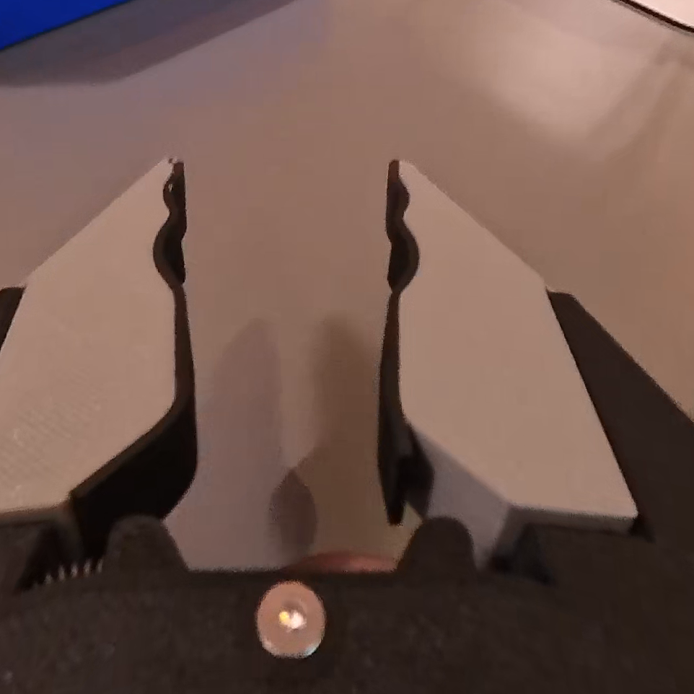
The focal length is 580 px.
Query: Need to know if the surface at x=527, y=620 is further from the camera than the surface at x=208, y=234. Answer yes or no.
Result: No.
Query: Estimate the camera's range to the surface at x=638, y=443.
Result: About 3.1 in.
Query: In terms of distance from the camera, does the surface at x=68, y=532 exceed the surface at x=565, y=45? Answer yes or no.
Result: No.
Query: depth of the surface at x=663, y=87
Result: About 12.1 in.
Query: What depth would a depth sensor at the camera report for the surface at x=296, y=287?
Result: About 8.4 in.
